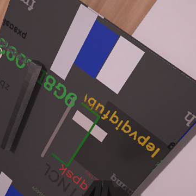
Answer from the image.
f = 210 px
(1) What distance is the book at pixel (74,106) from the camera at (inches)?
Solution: I'd estimate 5.3in.
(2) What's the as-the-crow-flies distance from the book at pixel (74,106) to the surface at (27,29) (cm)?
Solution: I'd say 5.6cm.
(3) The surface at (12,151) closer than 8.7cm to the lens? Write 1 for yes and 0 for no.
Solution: 0
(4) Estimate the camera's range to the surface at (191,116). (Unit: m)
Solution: Around 0.105m.
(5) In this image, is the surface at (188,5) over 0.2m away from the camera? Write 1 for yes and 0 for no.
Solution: 0
